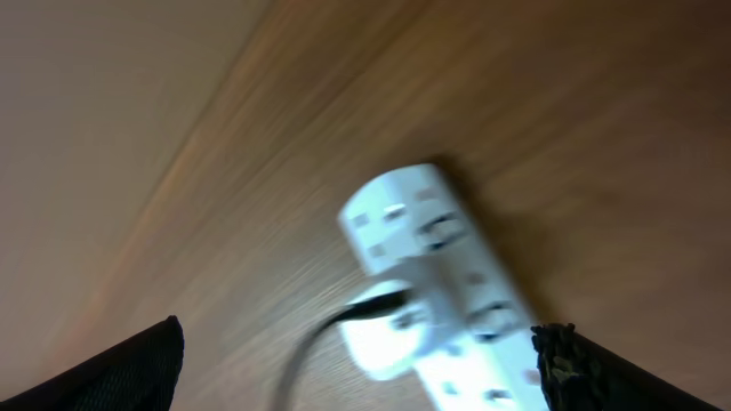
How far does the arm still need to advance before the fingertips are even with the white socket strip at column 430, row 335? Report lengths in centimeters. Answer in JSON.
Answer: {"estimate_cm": 6.0}
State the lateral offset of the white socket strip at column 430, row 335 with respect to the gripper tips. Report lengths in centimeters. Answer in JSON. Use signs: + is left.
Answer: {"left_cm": -3.2}
